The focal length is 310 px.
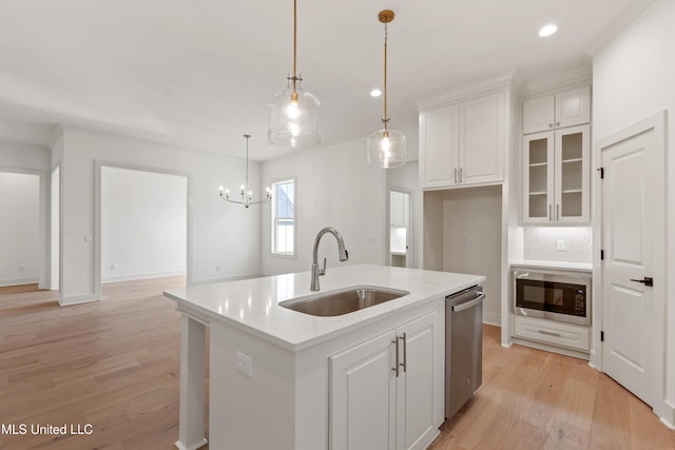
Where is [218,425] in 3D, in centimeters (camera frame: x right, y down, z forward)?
(-55, 93, 145)

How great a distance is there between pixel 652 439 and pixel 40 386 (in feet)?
14.4

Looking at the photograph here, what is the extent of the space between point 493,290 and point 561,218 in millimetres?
1237

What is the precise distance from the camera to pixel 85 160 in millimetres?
5113

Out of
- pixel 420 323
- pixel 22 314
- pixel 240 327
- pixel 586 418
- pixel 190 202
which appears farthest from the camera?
pixel 190 202

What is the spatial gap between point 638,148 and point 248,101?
394 centimetres

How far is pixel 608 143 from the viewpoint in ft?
8.86

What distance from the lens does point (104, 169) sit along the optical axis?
702cm

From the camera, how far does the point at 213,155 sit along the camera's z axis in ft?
22.2

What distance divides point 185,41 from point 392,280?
8.75ft

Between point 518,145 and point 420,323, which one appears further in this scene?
point 518,145

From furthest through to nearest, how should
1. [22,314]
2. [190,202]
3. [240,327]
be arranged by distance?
[190,202], [22,314], [240,327]

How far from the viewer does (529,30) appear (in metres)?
2.54

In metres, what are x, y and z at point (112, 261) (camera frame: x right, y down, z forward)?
(-5.24, 0.86, 7.23)

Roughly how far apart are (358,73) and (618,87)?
227cm

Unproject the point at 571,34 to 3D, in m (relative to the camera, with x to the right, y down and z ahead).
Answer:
(1.95, -1.60, 2.60)

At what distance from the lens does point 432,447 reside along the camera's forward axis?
1.84 metres

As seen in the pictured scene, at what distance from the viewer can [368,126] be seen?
16.3 ft

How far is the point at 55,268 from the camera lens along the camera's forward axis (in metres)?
6.26

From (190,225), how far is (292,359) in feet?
19.9

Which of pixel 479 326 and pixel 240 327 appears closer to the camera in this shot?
pixel 240 327

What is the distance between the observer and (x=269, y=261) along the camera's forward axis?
24.2 feet

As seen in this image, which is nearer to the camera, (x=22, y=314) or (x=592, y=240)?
(x=592, y=240)
